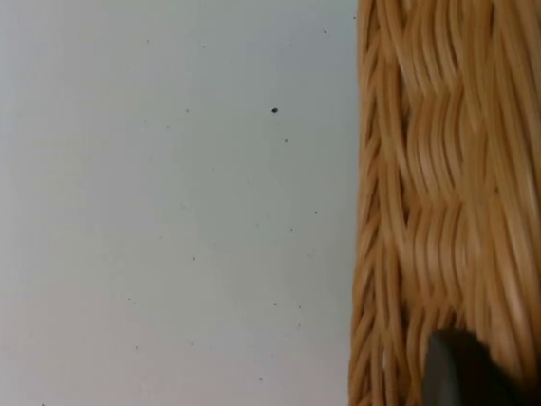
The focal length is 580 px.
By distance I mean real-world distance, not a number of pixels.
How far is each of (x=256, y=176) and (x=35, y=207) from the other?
85 millimetres

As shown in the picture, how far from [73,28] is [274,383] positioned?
15.9 centimetres

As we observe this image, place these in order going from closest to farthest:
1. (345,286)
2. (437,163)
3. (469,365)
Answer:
1. (469,365)
2. (437,163)
3. (345,286)

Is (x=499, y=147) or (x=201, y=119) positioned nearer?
(x=499, y=147)

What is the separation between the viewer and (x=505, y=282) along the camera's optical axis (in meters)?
0.098

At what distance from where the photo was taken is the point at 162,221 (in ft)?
0.742

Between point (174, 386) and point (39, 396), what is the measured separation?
0.155 ft

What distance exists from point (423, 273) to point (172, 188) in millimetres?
117

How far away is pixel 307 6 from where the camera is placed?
25.5cm

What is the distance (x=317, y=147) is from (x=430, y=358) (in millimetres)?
150

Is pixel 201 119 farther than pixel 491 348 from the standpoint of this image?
Yes

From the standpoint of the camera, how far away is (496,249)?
0.328 ft

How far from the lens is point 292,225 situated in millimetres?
247

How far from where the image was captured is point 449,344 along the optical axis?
106 millimetres

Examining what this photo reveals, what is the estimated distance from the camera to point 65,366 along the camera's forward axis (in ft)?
0.685

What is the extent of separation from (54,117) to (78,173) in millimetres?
22

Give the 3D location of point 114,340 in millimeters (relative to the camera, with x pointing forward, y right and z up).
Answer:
(216, -57, -50)

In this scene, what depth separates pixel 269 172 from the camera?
24.5cm

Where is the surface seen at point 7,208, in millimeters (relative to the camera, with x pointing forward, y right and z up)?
(205, -91, -2)

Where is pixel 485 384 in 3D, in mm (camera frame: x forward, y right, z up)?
(90, 33, -28)

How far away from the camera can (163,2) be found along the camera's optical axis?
23.2 centimetres

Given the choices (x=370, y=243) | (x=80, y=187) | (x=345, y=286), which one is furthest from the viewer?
(x=345, y=286)
